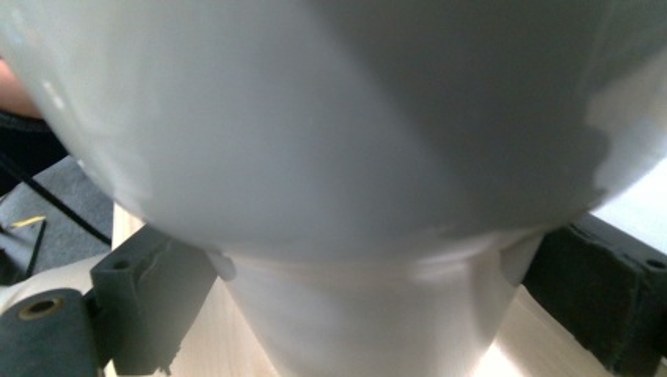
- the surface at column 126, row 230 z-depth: 25 cm.
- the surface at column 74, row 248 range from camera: 122 cm.
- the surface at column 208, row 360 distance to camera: 17 cm.
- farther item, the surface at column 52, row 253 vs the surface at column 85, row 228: The surface at column 52, row 253.
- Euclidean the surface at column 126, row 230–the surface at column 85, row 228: 28 cm.
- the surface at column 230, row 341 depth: 18 cm.
